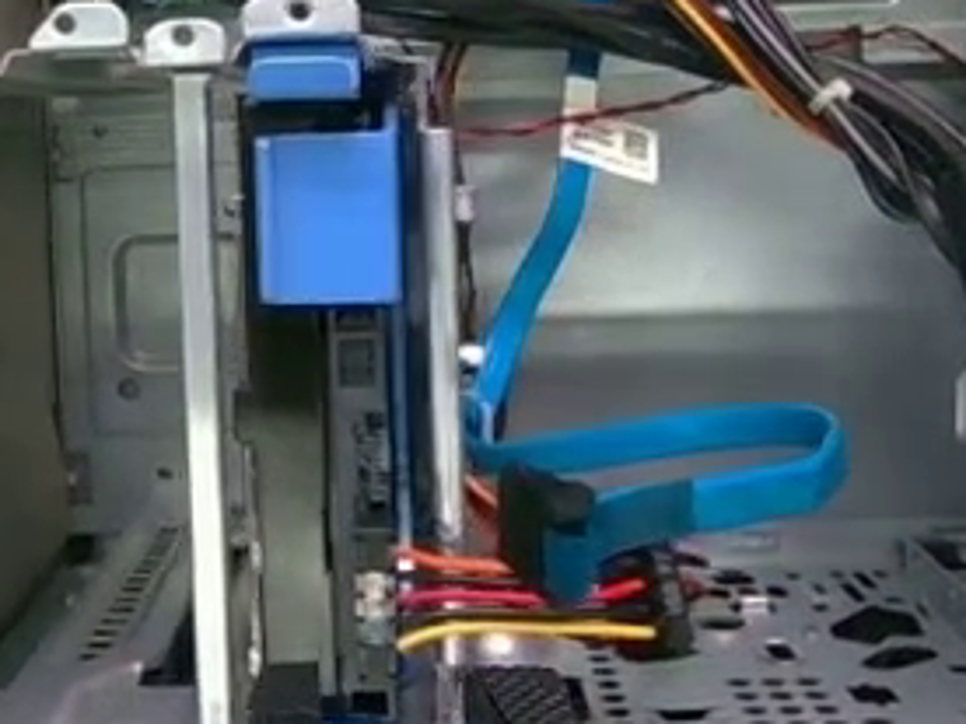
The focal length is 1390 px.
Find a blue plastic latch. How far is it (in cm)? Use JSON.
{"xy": [330, 187], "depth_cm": 21.4}
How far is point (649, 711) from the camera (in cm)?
28.2
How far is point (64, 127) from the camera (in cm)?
37.3
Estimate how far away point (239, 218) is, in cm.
22.0
